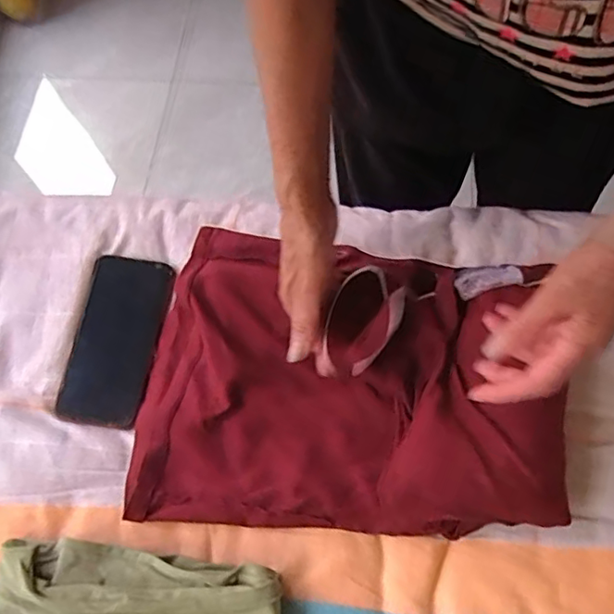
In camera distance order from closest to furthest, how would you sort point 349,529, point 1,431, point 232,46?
point 349,529
point 1,431
point 232,46

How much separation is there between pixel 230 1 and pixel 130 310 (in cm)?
128.8

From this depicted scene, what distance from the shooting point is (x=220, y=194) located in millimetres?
1339

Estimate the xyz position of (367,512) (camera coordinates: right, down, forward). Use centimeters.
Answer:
(5.0, 17.1, 46.8)

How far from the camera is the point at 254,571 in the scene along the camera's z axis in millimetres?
435

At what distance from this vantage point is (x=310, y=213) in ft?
1.419

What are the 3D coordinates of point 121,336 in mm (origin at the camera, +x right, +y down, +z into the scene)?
(-171, 29, 548)

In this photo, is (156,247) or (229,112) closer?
(156,247)

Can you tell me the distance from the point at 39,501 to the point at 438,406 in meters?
0.348

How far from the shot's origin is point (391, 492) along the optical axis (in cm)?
42.8

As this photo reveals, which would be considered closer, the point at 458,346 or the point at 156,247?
the point at 458,346

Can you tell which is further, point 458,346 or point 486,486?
point 458,346

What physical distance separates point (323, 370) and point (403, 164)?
12.35 inches

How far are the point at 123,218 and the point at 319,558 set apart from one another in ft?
1.249

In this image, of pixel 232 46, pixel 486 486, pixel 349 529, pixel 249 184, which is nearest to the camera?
pixel 486 486

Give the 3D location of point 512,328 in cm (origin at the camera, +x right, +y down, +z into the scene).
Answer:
(13.6, 1.5, 37.7)

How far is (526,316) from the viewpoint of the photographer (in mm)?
372

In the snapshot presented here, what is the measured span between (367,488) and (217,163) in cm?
104.8

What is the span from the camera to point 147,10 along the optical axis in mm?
1650

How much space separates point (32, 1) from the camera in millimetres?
1594

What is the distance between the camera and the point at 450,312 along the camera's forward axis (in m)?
0.489

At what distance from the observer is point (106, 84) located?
1.587m

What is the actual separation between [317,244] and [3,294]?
33.9 centimetres
